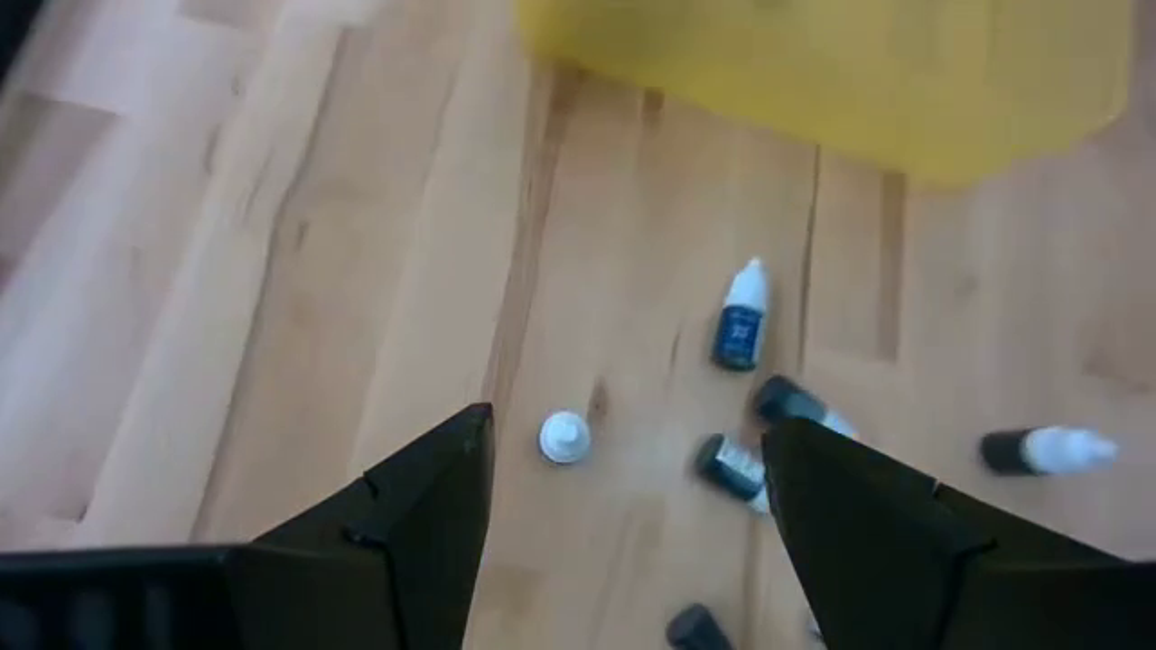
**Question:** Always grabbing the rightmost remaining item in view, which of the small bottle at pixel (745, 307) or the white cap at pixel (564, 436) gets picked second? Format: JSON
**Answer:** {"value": "the white cap"}

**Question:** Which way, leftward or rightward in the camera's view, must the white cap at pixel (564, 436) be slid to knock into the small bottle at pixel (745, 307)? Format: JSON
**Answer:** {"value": "rightward"}

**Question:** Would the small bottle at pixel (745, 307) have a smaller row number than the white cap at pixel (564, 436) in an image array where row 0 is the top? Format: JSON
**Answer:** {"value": "yes"}

